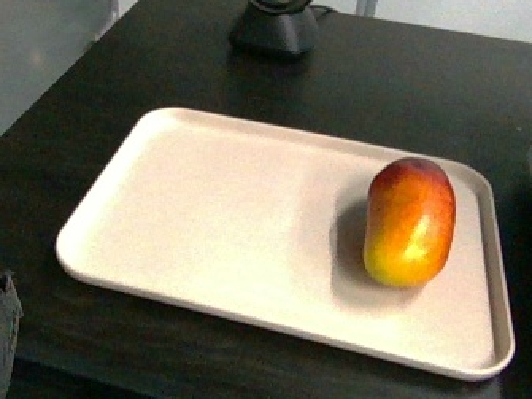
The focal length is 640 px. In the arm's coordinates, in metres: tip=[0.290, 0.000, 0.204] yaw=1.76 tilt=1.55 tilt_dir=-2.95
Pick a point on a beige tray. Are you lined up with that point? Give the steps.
Beige tray: pixel (218, 213)
Going straight down, the gripper lands: below the picture
Error right in the picture ≈ 0.013 m
Error up in the picture ≈ 0.316 m
Picture right, in the arm's axes = (cos(yaw), sin(yaw)) = (cos(1.76), sin(1.76)) = (-0.188, 0.982)
Picture up, in the arm's axes = (-sin(yaw), cos(yaw)) = (-0.982, -0.188)
Move = error right × picture right + error up × picture up = 0.013 × (-0.188, 0.982) + 0.316 × (-0.982, -0.188) = (-0.313, -0.047) m
New position = tip + move = (0.290, 0.000) + (-0.313, -0.047) = (-0.023, -0.047) m
Length of the move = √((-0.313)² + (-0.047)²) = 0.317 m
Lined up (within 0.02 m)? 0.317 ≥ 0.02, so no
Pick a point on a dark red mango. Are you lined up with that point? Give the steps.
Dark red mango: pixel (408, 220)
Going straight down, the gripper lands: below the picture
Error right in the picture ≈ 0.133 m
Error up in the picture ≈ 0.255 m
Picture right, in the arm's axes = (cos(yaw), sin(yaw)) = (cos(1.76), sin(1.76)) = (-0.188, 0.982)
Picture up, in the arm's axes = (-sin(yaw), cos(yaw)) = (-0.982, -0.188)
Move = error right × picture right + error up × picture up = 0.133 × (-0.188, 0.982) + 0.255 × (-0.982, -0.188) = (-0.275, 0.083) m
New position = tip + move = (0.290, 0.000) + (-0.275, 0.083) = (0.015, 0.083) m
Length of the move = √((-0.275)² + 0.083²) = 0.287 m
Lined up (within 0.02 m)? 0.287 ≥ 0.02, so no
